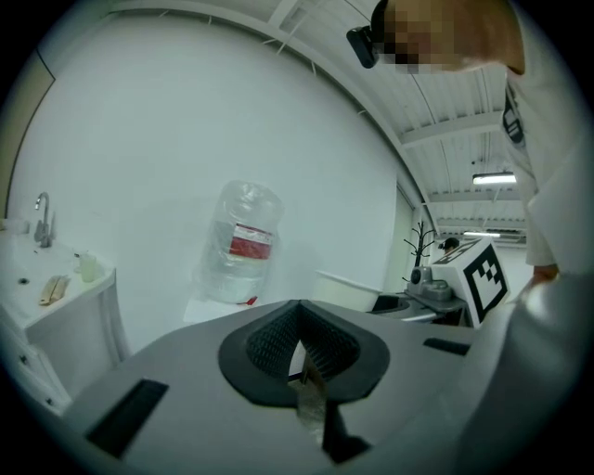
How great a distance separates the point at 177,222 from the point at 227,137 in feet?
1.600

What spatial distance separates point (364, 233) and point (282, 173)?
87.5 centimetres

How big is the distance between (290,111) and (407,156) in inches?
68.38

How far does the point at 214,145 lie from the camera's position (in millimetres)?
567

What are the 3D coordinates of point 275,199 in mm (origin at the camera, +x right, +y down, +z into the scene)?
(-84, -137, 513)

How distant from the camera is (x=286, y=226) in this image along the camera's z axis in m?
0.785

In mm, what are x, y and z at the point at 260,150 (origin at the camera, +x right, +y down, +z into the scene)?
(-205, -472, 689)

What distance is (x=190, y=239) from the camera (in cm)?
54.0

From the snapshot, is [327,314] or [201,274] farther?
[201,274]

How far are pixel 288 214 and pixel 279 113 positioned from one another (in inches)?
26.61

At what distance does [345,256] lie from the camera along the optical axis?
3.486 ft

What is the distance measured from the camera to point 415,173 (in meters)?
1.699

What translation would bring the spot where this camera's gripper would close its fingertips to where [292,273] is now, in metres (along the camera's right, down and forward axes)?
(-0.036, 0.167, 0.706)

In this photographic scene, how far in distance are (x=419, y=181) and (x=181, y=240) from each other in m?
3.056

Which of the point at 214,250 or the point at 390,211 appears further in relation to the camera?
the point at 390,211

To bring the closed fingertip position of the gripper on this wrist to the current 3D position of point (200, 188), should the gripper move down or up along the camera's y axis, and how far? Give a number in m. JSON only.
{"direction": "up", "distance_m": 0.273}

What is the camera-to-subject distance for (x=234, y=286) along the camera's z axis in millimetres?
423

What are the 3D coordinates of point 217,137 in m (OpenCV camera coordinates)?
(-0.406, -0.501, 0.568)

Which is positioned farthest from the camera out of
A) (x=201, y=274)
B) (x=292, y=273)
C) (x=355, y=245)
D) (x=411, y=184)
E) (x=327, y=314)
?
(x=411, y=184)

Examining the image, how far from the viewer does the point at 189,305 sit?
1.261 ft

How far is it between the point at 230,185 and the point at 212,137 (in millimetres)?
391

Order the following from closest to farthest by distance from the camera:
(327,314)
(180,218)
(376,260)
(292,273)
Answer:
(327,314) < (180,218) < (292,273) < (376,260)

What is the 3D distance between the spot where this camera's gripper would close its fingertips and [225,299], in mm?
440

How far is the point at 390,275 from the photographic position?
1.830 meters

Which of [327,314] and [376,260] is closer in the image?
[327,314]

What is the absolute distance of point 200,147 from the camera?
53.1 centimetres

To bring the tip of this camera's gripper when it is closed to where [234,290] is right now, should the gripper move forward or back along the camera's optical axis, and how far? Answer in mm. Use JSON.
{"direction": "forward", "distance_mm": 316}
